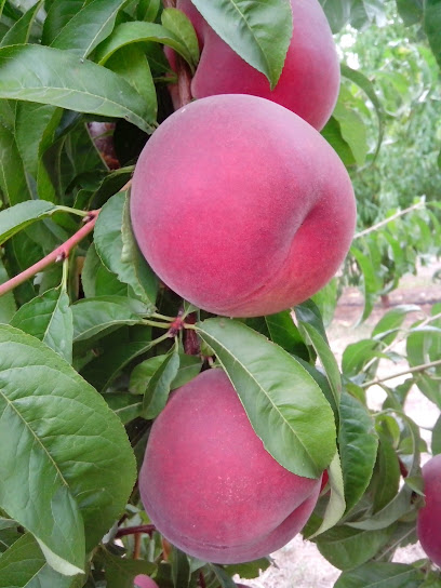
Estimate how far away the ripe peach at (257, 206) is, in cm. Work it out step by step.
Opposite edges: (130, 208), (356, 208)
True span: about 7.3 cm
Span in the image = 356 - 130 = 226 px
Focal length: about 640 px
Depth = focal length * true span / span in the image = 640 * 7.3 / 226 = 20.7 cm
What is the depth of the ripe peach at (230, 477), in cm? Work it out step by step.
Opposite edges: (168, 399), (293, 537)
True span: about 6.7 cm
Span in the image = sqrt((293 - 168)^2 + (537 - 399)^2) = 186 px
Depth = focal length * true span / span in the image = 640 * 6.7 / 186 = 23.1 cm
